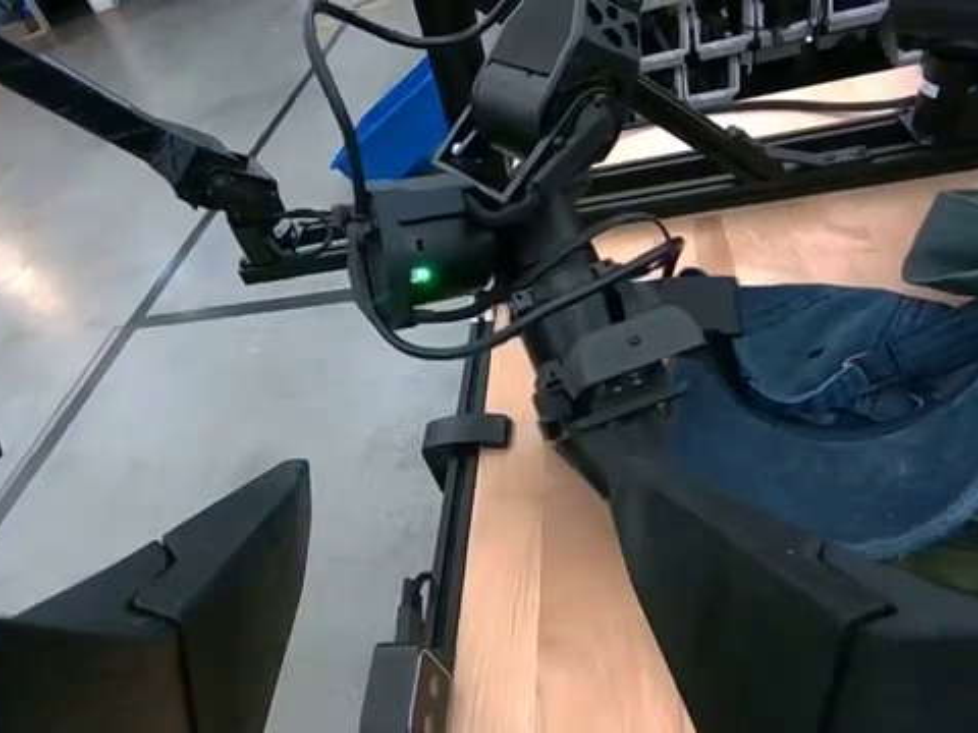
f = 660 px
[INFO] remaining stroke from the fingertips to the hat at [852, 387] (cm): 24.9
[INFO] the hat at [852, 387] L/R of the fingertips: right
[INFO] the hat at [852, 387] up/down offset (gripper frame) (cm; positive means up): -8.3
